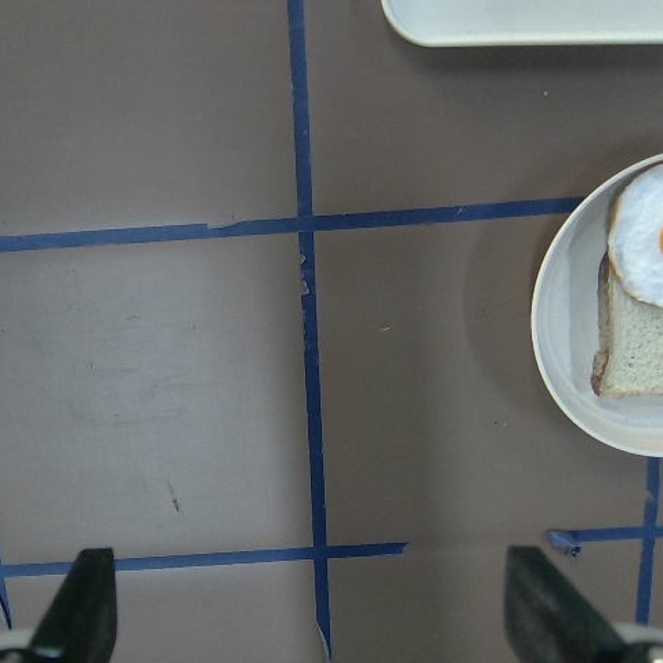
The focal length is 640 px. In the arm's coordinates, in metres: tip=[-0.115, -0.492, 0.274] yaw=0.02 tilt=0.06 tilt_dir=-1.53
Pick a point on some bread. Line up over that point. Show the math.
Bread: pixel (645, 339)
Where the gripper would land: (275, 348)
Error right in the image ≈ 0.240 m
Error up in the image ≈ 0.004 m
Image right, in the arm's axes = (cos(yaw), sin(yaw)) = (cos(0.02), sin(0.02)) = (1.000, 0.020)
Image up, in the arm's axes = (-sin(yaw), cos(yaw)) = (-0.020, 1.000)
Move = error right · image right + error up · image up = 0.240 · (1.000, 0.020) + 0.004 · (-0.020, 1.000) = (0.240, 0.009) m
Goal = tip + move = (-0.115, -0.492) + (0.240, 0.009) = (0.125, -0.483) m
Length of the move = √(0.240² + 0.009²) = 0.240 m
Already lined up (within 0.02 m)? 0.240 ≥ 0.02, so no
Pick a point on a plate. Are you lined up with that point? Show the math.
Plate: pixel (645, 424)
Where the gripper would land: (275, 348)
Error right in the image ≈ 0.253 m
Error up in the image ≈ -0.058 m
Image right, in the arm's axes = (cos(yaw), sin(yaw)) = (cos(0.02), sin(0.02)) = (1.000, 0.020)
Image up, in the arm's axes = (-sin(yaw), cos(yaw)) = (-0.020, 1.000)
Move = error right · image right + error up · image up = 0.253 · (1.000, 0.020) + (-0.058) · (-0.020, 1.000) = (0.254, -0.053) m
Goal = tip + move = (-0.115, -0.492) + (0.254, -0.053) = (0.139, -0.545) m
Length of the move = √(0.254² + (-0.053)²) = 0.259 m
Lined up (within 0.02 m)? 0.259 ≥ 0.02, so no
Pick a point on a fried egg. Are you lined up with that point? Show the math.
Fried egg: pixel (652, 227)
Where the gripper would land: (275, 348)
Error right in the image ≈ 0.232 m
Error up in the image ≈ 0.076 m
Image right, in the arm's axes = (cos(yaw), sin(yaw)) = (cos(0.02), sin(0.02)) = (1.000, 0.020)
Image up, in the arm's axes = (-sin(yaw), cos(yaw)) = (-0.020, 1.000)
Move = error right · image right + error up · image up = 0.232 · (1.000, 0.020) + 0.076 · (-0.020, 1.000) = (0.230, 0.081) m
Goal = tip + move = (-0.115, -0.492) + (0.230, 0.081) = (0.115, -0.411) m
Length of the move = √(0.230² + 0.081²) = 0.244 m
Lined up (within 0.02 m)? 0.244 ≥ 0.02, so no
